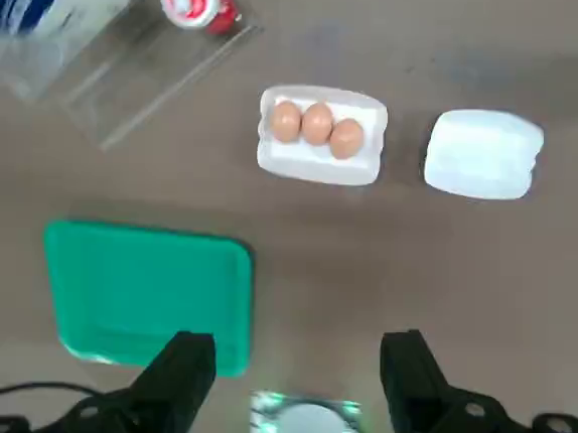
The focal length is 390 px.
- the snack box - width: 15.7 centimetres
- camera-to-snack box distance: 54.8 centimetres
